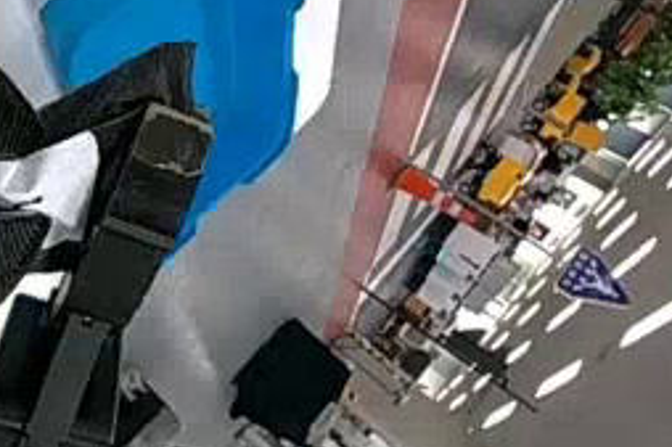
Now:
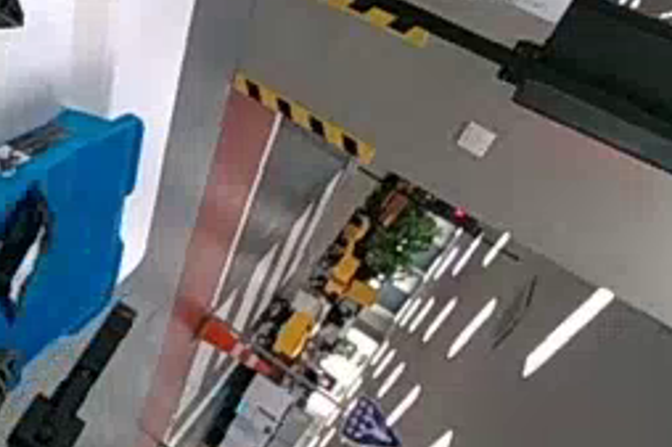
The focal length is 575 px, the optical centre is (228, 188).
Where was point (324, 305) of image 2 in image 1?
[538, 151]
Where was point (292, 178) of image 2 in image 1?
[503, 7]
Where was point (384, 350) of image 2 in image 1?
[612, 199]
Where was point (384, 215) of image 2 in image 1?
[623, 43]
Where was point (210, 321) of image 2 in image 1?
[407, 170]
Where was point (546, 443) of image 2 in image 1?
out of view
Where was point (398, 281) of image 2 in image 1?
[635, 121]
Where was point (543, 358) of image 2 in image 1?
out of view
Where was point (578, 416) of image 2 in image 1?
out of view
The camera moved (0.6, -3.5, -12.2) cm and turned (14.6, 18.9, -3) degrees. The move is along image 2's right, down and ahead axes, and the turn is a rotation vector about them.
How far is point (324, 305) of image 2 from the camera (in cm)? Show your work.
Same point in image 1: (538, 151)
Lens distortion: small
With the camera's turn undone = (538, 151) rotated by (-14.6, -18.9, 3) degrees = (324, 306)
Shift in y = 306 − 305 = 1 px, too small to triangulate
Depth by eye ≈ 941.4 cm
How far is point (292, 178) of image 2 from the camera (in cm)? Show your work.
Same point in image 1: (503, 7)
Lens distortion: small
With the camera's turn undone = (503, 7) rotated by (-14.6, -18.9, 3) degrees = (292, 177)
Shift in y = 177 − 178 = -1 px, too small to triangulate
Depth by eye ≈ 509.5 cm
